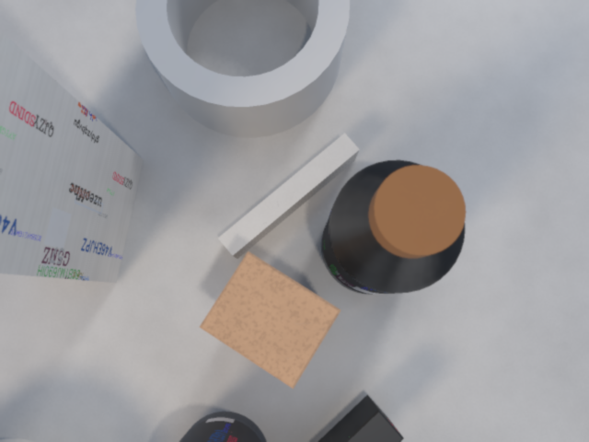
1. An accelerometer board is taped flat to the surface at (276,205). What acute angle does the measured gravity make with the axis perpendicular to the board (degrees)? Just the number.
0
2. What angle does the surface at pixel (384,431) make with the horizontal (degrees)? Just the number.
0
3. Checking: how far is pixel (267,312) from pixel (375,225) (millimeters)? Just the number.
48
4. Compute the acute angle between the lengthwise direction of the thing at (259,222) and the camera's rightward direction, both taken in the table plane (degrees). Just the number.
40
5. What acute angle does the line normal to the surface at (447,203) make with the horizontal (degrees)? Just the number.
90
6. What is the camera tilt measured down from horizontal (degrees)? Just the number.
81
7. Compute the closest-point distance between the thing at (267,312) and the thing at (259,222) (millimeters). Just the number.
14
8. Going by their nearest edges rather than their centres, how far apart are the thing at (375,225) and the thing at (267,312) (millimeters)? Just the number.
14
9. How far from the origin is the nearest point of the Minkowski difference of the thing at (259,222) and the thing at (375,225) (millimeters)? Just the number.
15
